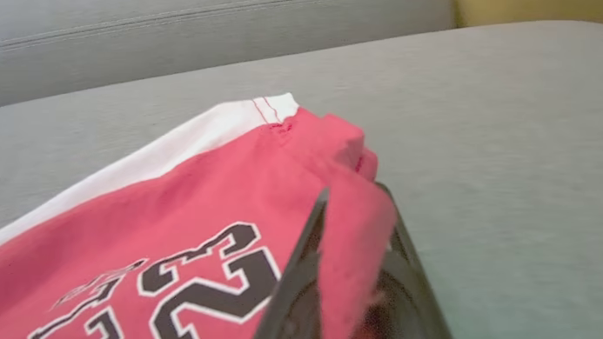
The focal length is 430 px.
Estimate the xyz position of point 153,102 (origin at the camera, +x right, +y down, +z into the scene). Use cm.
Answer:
(-8.8, -4.1, 26.9)

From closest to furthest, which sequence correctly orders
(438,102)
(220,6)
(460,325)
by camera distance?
(460,325)
(438,102)
(220,6)

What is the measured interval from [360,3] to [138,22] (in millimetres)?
210

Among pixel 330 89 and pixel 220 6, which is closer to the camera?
pixel 330 89

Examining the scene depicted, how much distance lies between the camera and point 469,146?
21.1cm

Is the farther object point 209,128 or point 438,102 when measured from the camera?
point 438,102

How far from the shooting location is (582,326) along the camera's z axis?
0.482 feet

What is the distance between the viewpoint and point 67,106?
278mm

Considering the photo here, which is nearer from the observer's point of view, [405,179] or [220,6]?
[405,179]

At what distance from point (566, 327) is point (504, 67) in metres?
0.169

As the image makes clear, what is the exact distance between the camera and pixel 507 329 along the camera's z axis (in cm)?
14.9

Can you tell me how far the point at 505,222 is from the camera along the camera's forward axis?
179 mm

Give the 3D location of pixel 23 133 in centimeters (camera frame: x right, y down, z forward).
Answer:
(-15.8, -2.1, 26.1)

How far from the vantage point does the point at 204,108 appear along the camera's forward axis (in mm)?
255

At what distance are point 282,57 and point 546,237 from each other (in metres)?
0.203

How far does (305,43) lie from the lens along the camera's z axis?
16.72 inches

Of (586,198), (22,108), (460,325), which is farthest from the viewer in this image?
(22,108)

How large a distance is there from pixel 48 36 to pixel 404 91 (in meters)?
0.346

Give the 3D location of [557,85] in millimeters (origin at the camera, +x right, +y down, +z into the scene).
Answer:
(153, -51, 241)

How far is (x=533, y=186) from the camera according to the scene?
190mm

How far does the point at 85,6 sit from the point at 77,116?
8.00 inches

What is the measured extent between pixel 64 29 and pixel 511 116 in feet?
1.297

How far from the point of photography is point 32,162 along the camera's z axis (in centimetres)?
23.9
